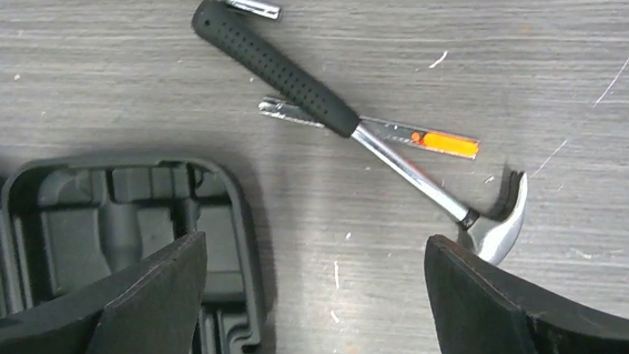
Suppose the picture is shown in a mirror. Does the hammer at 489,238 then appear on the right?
No.
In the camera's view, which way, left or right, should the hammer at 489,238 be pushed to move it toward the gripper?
Left.
